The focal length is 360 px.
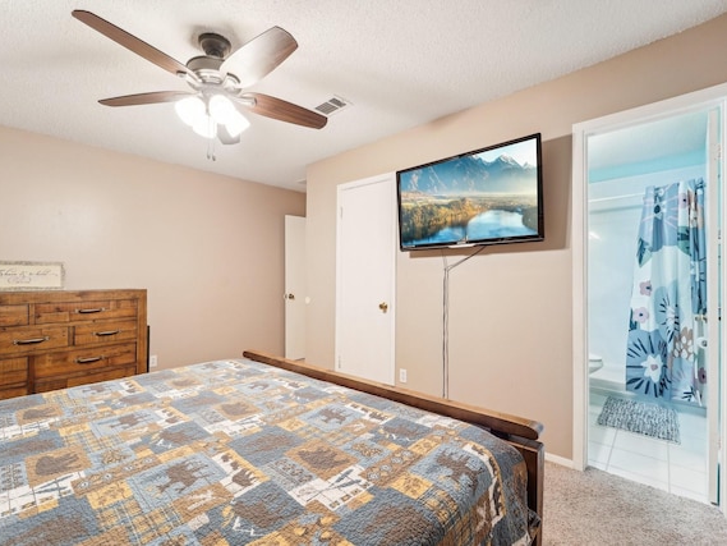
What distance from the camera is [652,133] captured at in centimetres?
300

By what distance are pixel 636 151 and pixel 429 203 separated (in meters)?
2.14

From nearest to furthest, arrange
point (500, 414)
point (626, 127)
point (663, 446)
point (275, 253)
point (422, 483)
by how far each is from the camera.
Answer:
point (422, 483) < point (500, 414) < point (626, 127) < point (663, 446) < point (275, 253)

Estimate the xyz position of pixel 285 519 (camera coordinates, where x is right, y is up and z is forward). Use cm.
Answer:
(-17, -55, 79)

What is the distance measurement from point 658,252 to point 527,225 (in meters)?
1.98

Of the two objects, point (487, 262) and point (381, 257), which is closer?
point (487, 262)

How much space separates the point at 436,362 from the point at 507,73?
6.84ft

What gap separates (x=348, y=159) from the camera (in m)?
3.60

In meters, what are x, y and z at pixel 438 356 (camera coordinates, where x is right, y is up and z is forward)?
(0.60, -0.66, 2.87)

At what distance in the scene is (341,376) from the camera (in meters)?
1.89

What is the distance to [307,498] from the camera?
2.86 ft

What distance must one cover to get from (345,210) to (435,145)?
1118 millimetres

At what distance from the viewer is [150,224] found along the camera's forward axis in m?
3.74

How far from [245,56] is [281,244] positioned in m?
3.49

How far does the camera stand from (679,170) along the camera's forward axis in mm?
3459

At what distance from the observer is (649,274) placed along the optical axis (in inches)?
134

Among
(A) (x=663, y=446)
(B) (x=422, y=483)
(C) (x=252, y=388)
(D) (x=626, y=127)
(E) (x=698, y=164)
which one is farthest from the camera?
(E) (x=698, y=164)

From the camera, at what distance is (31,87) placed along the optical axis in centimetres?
233

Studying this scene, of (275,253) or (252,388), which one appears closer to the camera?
(252,388)

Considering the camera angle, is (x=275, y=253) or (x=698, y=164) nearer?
(x=698, y=164)

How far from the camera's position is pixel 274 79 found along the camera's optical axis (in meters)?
2.28

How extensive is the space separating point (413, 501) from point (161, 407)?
1.13m

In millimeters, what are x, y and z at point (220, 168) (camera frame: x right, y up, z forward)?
(-1651, 1207, 4080)
